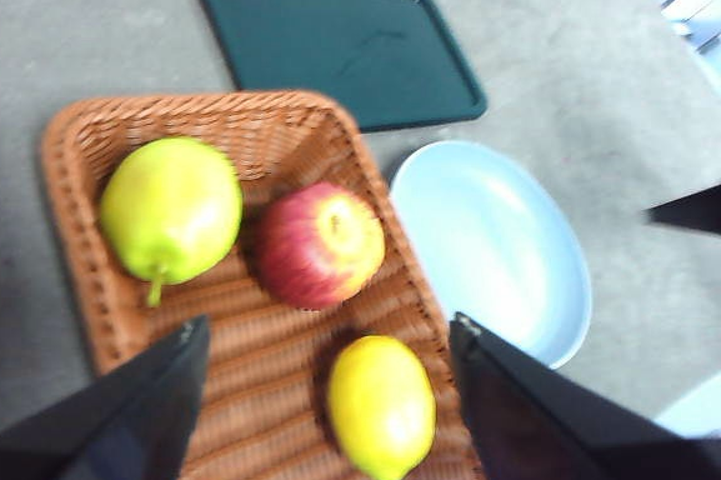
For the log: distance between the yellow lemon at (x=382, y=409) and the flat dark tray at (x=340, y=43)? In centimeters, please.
Roughly 34.0 cm

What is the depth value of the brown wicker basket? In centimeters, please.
Roughly 29.5 cm

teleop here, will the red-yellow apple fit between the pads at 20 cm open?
Yes

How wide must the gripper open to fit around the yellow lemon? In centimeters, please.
Roughly 5.9 cm

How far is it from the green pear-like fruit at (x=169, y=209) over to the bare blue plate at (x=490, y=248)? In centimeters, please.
Roughly 30.5 cm

